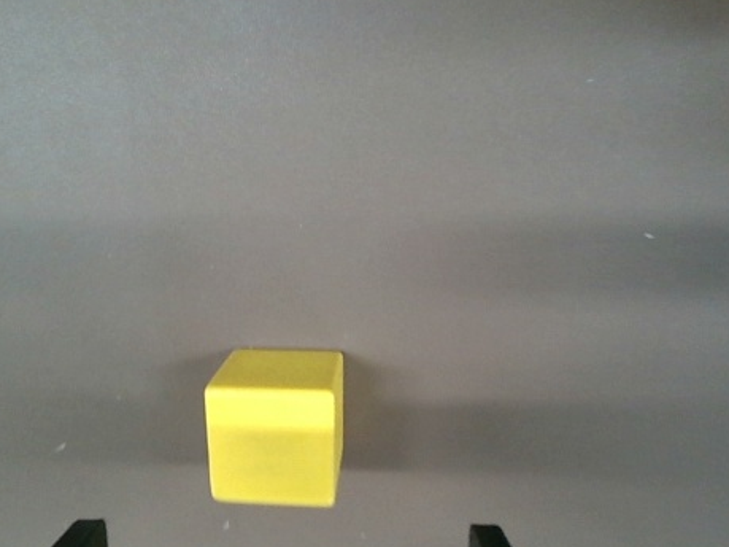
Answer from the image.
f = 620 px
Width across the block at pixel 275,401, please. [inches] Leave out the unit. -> 2.1
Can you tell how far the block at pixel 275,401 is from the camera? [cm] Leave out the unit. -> 23.4
